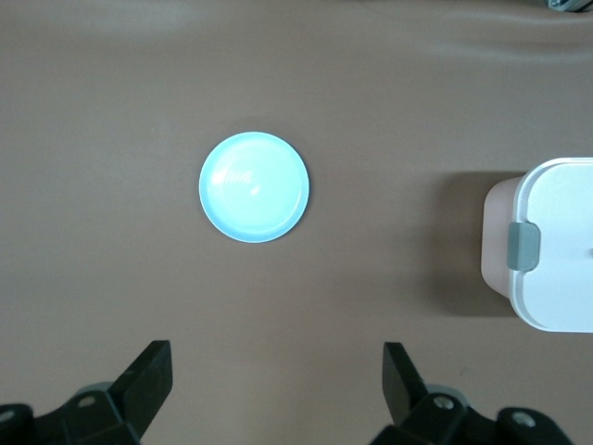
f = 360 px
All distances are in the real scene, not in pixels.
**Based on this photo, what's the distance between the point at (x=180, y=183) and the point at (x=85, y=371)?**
38.3 cm

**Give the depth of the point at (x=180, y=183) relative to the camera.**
62.0 cm

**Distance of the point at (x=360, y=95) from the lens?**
61.2 cm

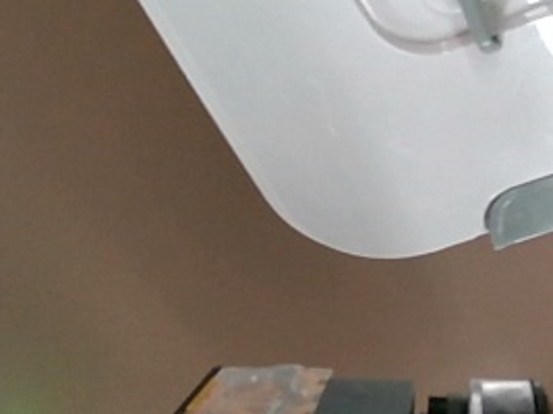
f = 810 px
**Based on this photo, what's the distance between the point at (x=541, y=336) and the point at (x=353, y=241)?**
33.0 cm

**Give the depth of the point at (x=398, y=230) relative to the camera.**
35.5 cm

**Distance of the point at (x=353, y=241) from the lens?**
36.0 cm

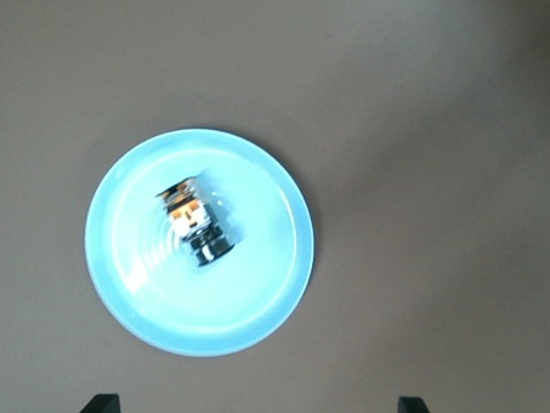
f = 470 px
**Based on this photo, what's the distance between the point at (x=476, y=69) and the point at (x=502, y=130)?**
5.3 cm

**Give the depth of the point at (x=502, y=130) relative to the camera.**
38.6 cm

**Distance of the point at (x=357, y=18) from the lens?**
38.3 cm

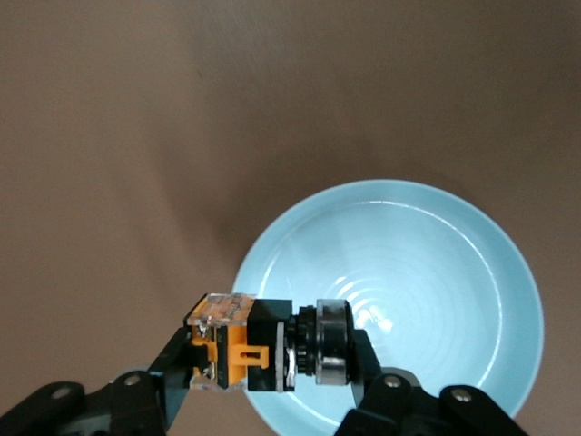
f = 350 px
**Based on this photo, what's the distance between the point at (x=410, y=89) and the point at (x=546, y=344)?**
18.0 cm

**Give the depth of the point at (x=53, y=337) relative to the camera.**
25.5 cm

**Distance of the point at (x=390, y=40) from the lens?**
20.8 cm

